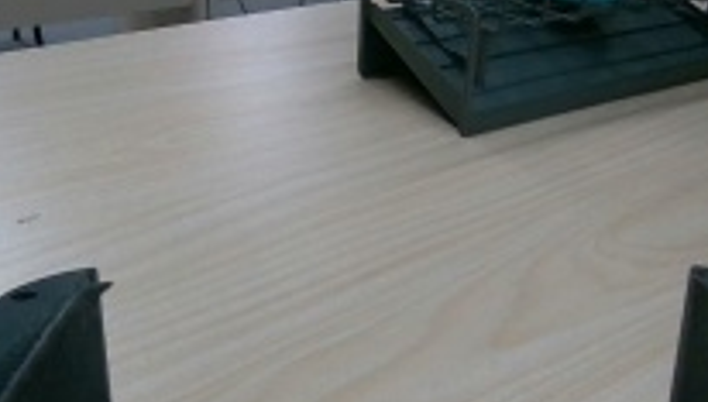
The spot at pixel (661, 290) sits 0.270 m from the camera.
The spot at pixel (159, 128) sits 0.366 m from the camera.
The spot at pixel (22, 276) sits 0.254 m from the camera.
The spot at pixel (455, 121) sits 0.391 m from the camera.
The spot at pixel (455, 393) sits 0.217 m from the camera.
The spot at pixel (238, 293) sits 0.253 m from the camera.
